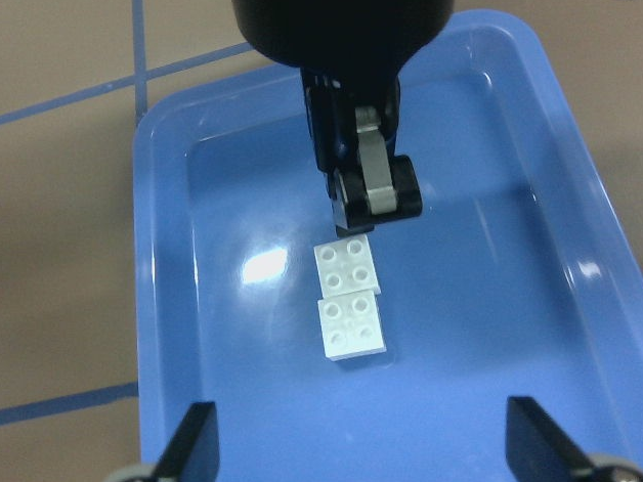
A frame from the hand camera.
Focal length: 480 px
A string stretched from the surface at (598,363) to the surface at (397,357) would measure 0.103 m.
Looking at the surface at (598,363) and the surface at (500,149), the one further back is the surface at (500,149).
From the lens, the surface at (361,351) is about 0.253 m away.
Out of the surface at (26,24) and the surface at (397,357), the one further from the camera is the surface at (26,24).
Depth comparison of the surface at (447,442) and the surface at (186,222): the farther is the surface at (186,222).
